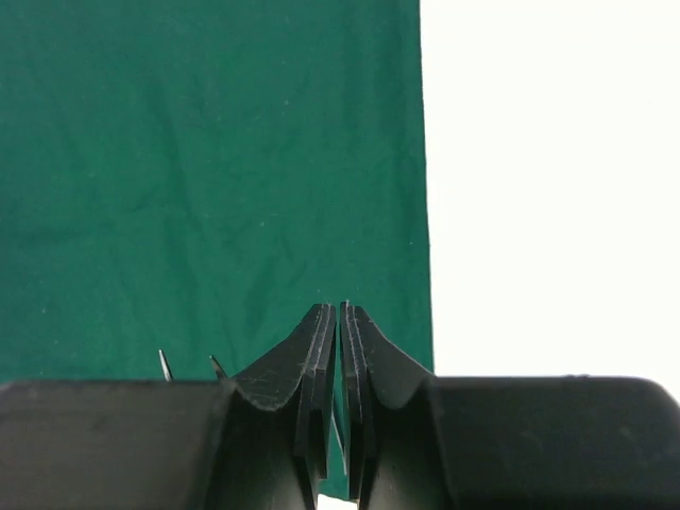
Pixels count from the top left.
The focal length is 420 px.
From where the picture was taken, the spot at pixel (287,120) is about 294 mm away.
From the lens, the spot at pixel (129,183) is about 344 mm away.
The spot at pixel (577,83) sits 246 mm from the camera.
